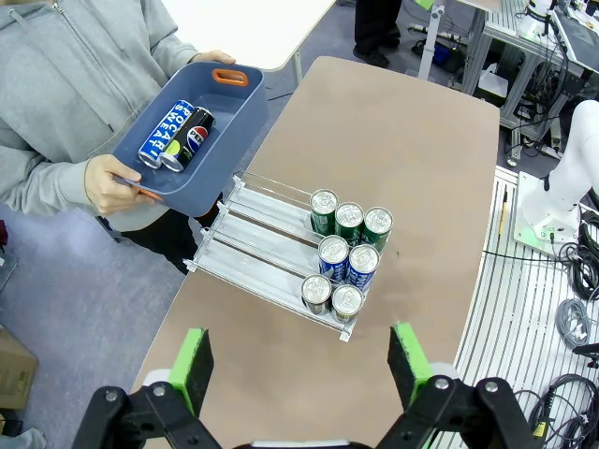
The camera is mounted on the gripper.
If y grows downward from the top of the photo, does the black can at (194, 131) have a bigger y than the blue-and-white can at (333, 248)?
No.
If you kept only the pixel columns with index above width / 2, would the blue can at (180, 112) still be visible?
No.
